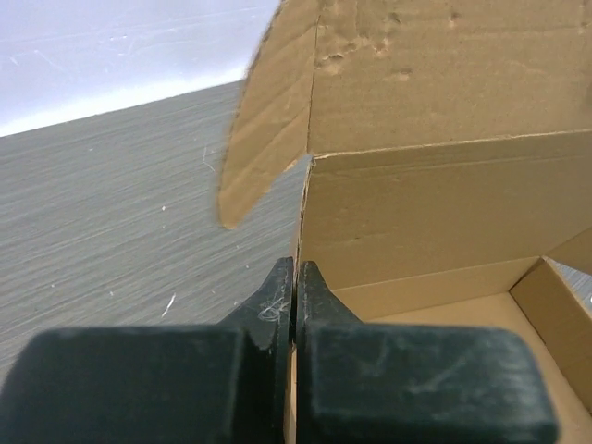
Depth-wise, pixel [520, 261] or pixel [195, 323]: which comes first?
pixel [520, 261]
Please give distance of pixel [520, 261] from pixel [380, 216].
7.1 inches
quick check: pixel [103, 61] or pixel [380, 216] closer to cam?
pixel [380, 216]
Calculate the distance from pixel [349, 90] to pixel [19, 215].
16.5 inches
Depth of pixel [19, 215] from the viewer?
15.1 inches
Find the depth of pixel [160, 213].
15.9 inches
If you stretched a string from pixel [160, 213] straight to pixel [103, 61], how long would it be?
10.0 inches
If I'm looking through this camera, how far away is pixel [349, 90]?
4.2 inches
